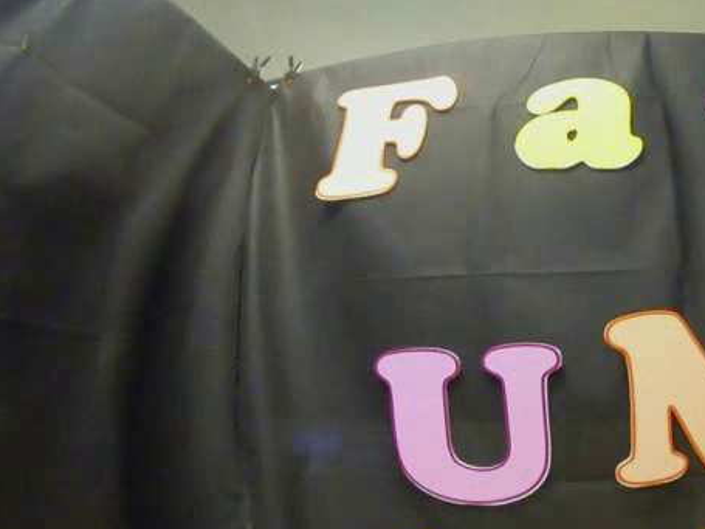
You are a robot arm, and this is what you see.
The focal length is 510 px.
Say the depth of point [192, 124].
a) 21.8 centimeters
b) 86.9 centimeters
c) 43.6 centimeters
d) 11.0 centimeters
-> b
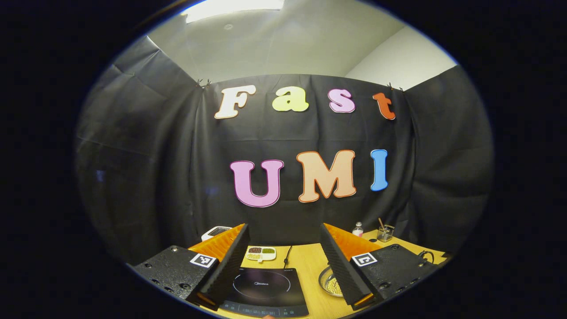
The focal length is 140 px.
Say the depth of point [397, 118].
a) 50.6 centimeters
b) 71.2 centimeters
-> b
